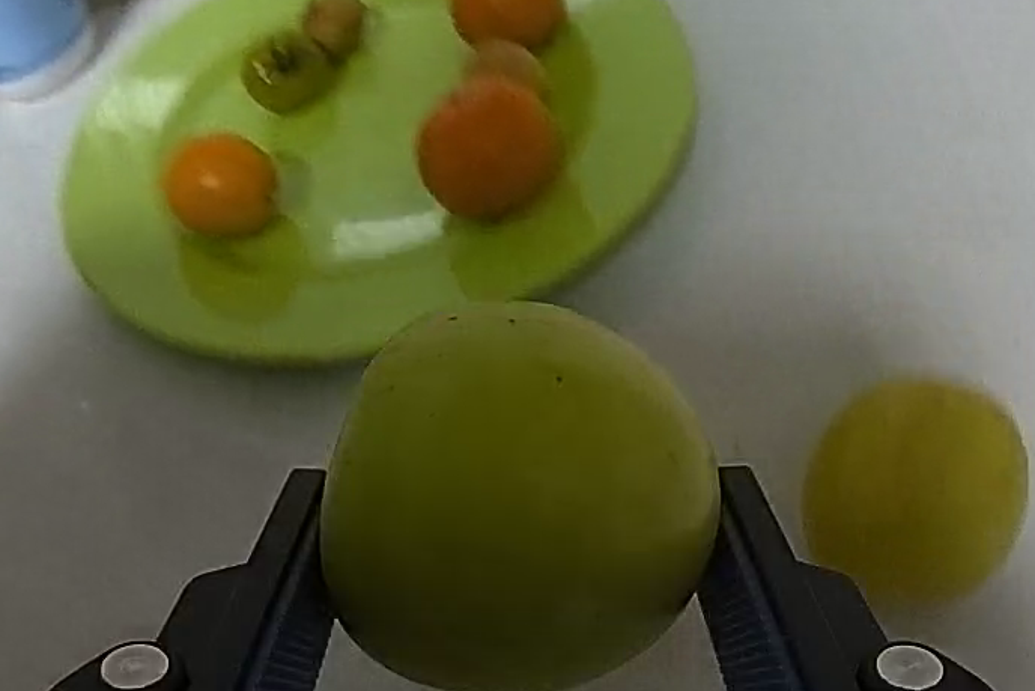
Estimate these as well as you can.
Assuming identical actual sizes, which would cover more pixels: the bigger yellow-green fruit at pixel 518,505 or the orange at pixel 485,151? The bigger yellow-green fruit.
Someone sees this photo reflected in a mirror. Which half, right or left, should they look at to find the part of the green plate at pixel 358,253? Right.
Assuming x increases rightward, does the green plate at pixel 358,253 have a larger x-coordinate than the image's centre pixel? No.
